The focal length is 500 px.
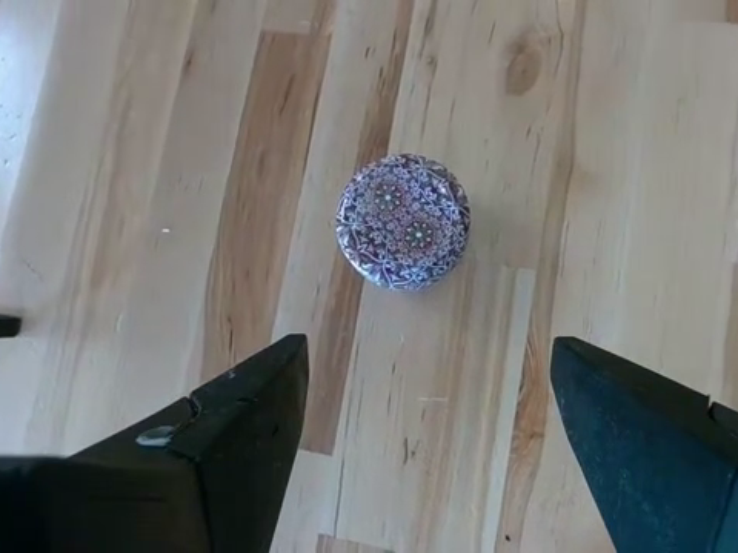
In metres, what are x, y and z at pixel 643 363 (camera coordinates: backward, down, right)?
(-0.240, 0.043, 0.136)

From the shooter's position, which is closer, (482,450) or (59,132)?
(482,450)

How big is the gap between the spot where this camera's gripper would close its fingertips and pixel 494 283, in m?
0.16

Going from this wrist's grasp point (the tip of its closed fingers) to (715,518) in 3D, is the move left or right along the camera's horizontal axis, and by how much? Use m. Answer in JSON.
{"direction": "right", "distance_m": 0.029}

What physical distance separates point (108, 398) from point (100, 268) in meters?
0.07

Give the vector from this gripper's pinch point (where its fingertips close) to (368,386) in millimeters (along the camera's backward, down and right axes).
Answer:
(-150, 37, -14)

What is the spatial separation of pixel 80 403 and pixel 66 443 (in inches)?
0.90

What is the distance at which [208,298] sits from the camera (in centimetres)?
27.9

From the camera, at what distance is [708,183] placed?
247mm

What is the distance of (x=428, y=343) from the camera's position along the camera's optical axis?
25.7 centimetres

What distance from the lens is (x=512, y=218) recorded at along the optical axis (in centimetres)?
26.0

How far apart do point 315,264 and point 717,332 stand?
8.12 inches

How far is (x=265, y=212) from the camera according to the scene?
0.28 meters

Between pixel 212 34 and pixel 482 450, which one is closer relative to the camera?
pixel 482 450

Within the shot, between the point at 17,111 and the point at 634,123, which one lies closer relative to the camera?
the point at 634,123

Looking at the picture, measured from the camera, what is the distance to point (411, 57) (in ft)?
0.92

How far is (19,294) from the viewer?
0.975 feet

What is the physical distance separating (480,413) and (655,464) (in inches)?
7.21

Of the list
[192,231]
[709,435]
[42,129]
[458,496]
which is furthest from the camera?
[42,129]

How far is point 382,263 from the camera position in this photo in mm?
226

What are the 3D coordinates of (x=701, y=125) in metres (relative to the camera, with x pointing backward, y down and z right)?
(-0.251, -0.079, 0.173)

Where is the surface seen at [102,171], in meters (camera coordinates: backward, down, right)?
(-0.300, -0.062, -0.158)

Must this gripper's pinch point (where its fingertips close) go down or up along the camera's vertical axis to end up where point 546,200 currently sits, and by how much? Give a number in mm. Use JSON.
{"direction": "up", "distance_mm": 60}

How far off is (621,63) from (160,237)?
272 millimetres

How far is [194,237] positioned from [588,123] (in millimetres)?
225

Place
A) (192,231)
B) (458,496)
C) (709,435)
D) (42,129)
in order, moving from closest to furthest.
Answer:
(709,435) → (458,496) → (192,231) → (42,129)

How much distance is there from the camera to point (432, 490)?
247 mm
